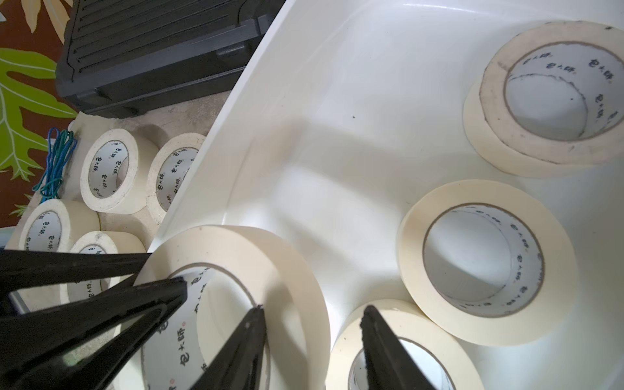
fingertips to the tape roll at (486, 251) under 3.4 inches?
1. Yes 2. No
2
